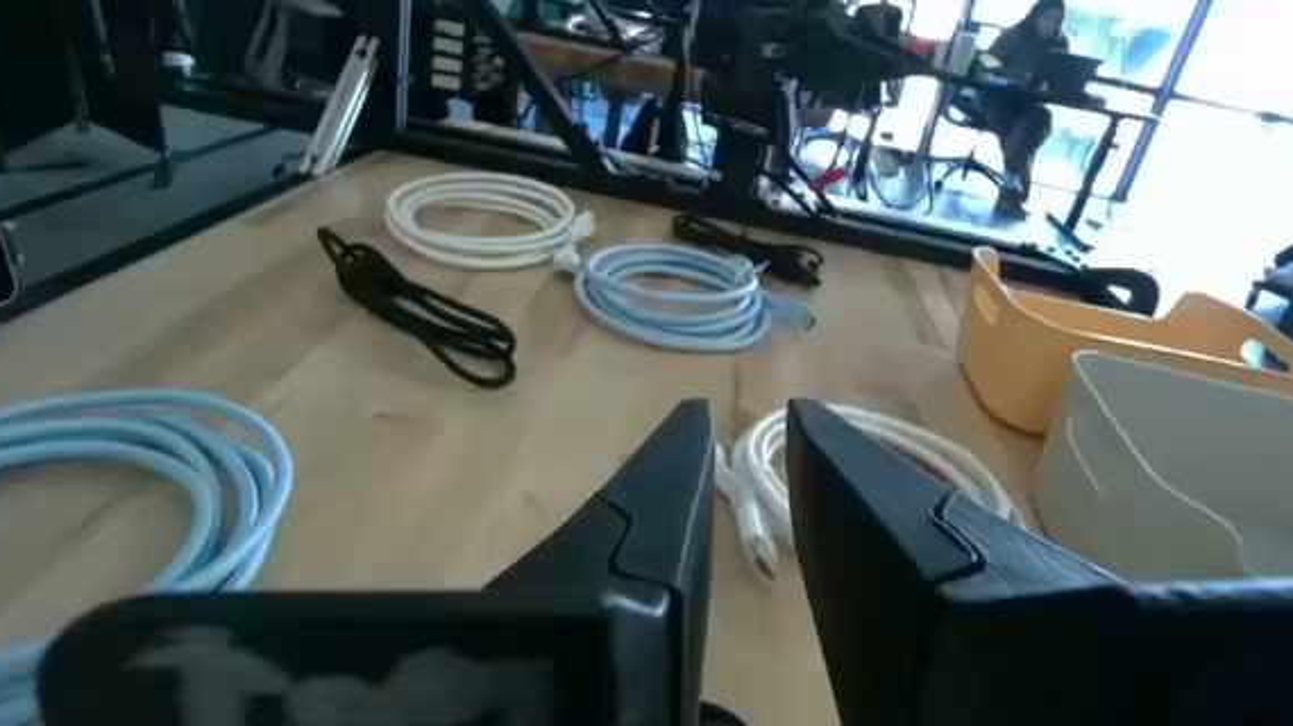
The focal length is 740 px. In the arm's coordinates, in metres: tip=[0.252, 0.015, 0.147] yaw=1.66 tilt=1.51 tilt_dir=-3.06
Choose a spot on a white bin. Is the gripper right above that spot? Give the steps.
White bin: at (1214, 479)
Going straight down, the gripper lands: below the picture
Offset right in the picture: about 0.306 m
Offset up in the picture: about 0.243 m
Picture right, in the arm's axes = (cos(yaw), sin(yaw)) = (cos(1.66), sin(1.66)) = (-0.089, 0.996)
Picture up, in the arm's axes = (-sin(yaw), cos(yaw)) = (-0.996, -0.089)
Move = offset right * picture right + offset up * picture up = 0.306 * (-0.089, 0.996) + 0.243 * (-0.996, -0.089) = (-0.269, 0.283) m
New position = tip + move = (0.252, 0.015) + (-0.269, 0.283) = (-0.017, 0.298) m
Distance to move = sqrt((-0.269)^2 + 0.283^2) = 0.390 m
Lined up (within 0.02 m)? 0.390 >= 0.02, so no
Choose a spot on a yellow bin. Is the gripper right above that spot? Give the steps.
Yellow bin: at (1024, 327)
Going straight down, the gripper lands: below the picture
Offset right in the picture: about 0.203 m
Offset up in the picture: about 0.303 m
Picture right, in the arm's axes = (cos(yaw), sin(yaw)) = (cos(1.66), sin(1.66)) = (-0.089, 0.996)
Picture up, in the arm's axes = (-sin(yaw), cos(yaw)) = (-0.996, -0.089)
Move = offset right * picture right + offset up * picture up = 0.203 * (-0.089, 0.996) + 0.303 * (-0.996, -0.089) = (-0.320, 0.175) m
New position = tip + move = (0.252, 0.015) + (-0.320, 0.175) = (-0.068, 0.190) m
Distance to move = sqrt((-0.320)^2 + 0.175^2) = 0.365 m
Lined up (within 0.02 m)? 0.365 >= 0.02, so no
